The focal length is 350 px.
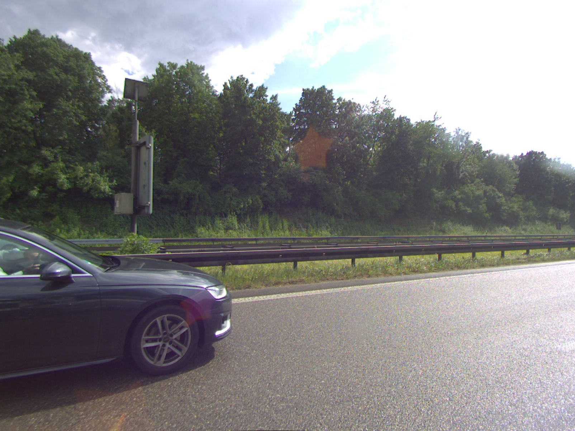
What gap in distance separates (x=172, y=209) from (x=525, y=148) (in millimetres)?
82080

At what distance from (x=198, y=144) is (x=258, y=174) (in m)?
7.69

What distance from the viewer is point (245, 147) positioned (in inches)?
1522

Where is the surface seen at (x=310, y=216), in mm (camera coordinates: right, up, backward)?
(2686, -103, -41549)

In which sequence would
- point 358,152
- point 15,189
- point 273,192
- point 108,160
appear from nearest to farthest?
point 15,189, point 108,160, point 273,192, point 358,152

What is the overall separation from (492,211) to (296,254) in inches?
2692

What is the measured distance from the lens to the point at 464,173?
64432mm

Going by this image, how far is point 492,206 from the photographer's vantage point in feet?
212

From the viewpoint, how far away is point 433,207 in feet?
182

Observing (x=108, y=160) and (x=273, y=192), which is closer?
(x=108, y=160)

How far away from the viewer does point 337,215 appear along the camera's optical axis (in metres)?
45.4

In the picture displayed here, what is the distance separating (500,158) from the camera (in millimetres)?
80999

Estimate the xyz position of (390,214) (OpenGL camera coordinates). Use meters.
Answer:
(14.43, 0.10, -50.65)

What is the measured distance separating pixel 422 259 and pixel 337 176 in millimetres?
38290

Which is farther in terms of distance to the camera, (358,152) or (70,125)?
(358,152)

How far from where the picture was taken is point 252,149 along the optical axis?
130 feet

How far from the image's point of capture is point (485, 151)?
7216 cm

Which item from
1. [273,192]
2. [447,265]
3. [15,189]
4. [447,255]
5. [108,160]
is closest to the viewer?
[447,265]

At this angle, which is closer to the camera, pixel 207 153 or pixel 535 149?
pixel 207 153

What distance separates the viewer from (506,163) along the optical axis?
80.0 m

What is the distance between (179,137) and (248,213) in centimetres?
1044

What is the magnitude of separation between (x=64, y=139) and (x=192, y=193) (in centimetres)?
1232

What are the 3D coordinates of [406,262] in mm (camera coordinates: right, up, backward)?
(3566, -1353, -10820)
